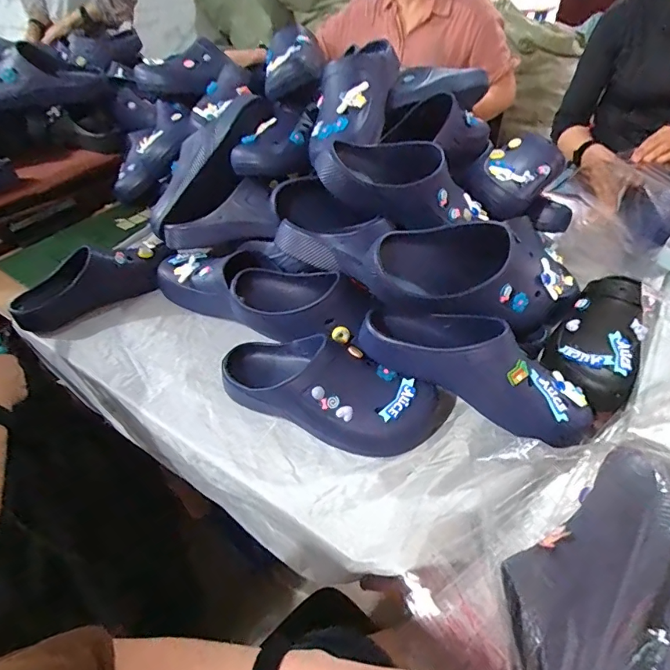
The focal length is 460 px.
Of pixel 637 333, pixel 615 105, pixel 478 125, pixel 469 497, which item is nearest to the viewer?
pixel 469 497

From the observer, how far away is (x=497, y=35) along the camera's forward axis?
48.09 inches

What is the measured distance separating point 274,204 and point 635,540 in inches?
24.14

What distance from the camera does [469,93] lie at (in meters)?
0.823

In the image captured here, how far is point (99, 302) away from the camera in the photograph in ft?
2.587

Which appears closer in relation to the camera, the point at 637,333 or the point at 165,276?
the point at 637,333

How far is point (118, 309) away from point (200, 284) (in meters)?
0.169

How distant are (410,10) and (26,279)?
1208 mm

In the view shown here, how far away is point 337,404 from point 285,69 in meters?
0.607

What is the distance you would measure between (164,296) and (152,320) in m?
0.050

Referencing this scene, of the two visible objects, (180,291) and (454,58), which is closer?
(180,291)

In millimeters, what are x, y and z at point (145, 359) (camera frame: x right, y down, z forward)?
(-292, 38, 702)

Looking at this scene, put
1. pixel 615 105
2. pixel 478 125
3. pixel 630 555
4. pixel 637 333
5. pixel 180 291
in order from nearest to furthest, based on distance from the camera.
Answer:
1. pixel 630 555
2. pixel 637 333
3. pixel 180 291
4. pixel 478 125
5. pixel 615 105

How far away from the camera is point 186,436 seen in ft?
1.968

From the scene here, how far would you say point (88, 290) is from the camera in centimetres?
76.9

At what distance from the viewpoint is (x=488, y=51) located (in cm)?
124.5

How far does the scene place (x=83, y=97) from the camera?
1.007 m

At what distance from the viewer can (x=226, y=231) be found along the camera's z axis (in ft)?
2.606

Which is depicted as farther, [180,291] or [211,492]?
[180,291]

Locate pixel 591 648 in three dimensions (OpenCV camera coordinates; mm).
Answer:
(173, 212, 308)

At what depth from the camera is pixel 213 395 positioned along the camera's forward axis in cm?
64.9

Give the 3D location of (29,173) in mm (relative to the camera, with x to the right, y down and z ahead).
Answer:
(-612, -324, 913)

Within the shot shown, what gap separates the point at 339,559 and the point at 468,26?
52.92 inches
